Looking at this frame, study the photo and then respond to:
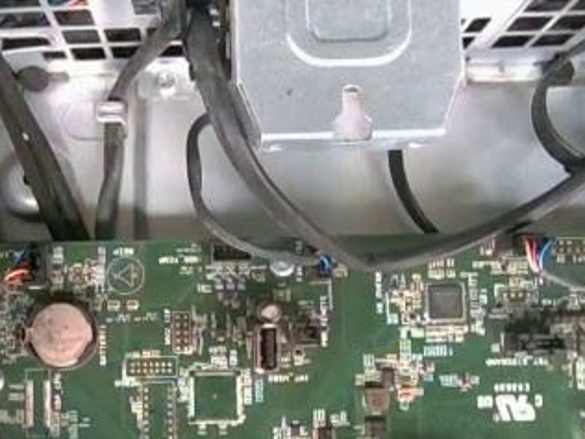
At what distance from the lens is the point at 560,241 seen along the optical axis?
0.819ft

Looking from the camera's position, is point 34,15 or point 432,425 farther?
point 432,425

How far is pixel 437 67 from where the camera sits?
0.167 m

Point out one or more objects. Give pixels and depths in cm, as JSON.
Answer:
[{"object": "round coin battery", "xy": [62, 334], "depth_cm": 22.1}, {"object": "grey metal drive cage", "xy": [345, 2], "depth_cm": 16.7}]

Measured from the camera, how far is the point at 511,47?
0.863 ft

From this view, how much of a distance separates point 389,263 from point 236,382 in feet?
0.198

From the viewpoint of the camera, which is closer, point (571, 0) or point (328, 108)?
point (328, 108)

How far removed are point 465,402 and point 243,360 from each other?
0.071m

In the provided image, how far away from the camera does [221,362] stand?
0.759ft

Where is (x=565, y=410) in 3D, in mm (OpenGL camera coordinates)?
(85, -61, -240)

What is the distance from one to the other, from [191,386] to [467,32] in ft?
0.465

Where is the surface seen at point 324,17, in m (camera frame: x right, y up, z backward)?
(0.006, 0.043, -0.166)

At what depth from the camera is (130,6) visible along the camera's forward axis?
21.4cm

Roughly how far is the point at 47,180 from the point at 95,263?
0.117 ft

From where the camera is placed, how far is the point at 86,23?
22.1 cm

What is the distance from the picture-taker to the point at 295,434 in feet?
0.753

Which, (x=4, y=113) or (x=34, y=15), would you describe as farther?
(x=4, y=113)

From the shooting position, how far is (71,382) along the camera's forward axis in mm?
225
